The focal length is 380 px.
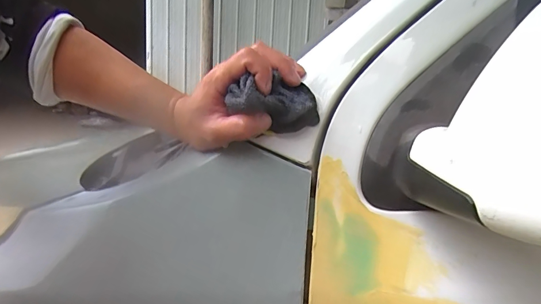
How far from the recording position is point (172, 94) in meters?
0.394

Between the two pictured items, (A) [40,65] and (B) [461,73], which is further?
(A) [40,65]

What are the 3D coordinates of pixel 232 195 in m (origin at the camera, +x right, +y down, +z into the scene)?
(-0.036, 0.041, 0.365)

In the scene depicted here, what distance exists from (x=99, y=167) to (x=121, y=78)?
291 millimetres

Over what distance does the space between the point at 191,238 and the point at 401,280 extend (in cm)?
19.3

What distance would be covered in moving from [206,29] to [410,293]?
35.9 cm

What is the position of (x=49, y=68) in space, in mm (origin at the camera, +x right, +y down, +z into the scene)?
(-214, -81, 372)

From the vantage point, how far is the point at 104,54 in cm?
38.8

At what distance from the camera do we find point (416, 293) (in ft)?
1.059

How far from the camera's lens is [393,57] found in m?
0.349

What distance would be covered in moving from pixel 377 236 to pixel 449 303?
0.078m

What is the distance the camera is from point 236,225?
36.1 cm

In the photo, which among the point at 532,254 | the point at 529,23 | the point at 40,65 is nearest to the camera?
the point at 529,23

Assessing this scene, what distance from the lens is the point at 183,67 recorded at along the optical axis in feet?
1.737

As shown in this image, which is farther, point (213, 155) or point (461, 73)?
point (213, 155)

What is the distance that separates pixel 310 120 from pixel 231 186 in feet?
0.323

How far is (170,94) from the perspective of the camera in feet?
1.288

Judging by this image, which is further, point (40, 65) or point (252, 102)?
point (40, 65)

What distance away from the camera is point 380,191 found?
336 mm

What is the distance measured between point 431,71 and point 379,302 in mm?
205

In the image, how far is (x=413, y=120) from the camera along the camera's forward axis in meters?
0.333

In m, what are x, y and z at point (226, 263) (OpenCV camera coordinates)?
(-0.041, 0.103, 0.356)

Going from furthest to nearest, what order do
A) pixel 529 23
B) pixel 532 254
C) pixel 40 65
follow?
pixel 40 65 → pixel 532 254 → pixel 529 23
